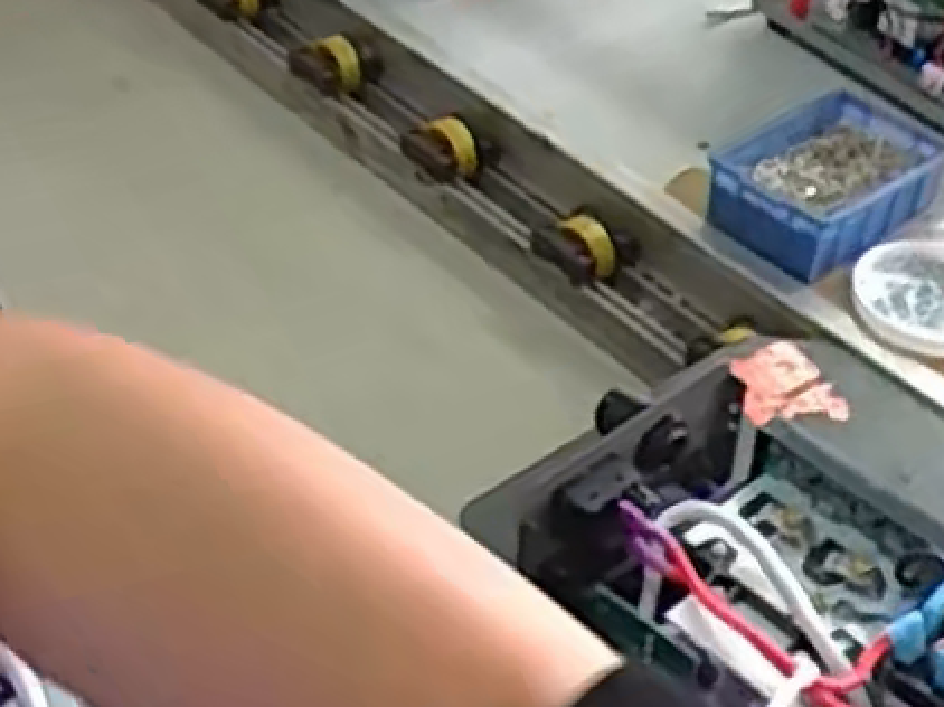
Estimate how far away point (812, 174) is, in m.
0.919
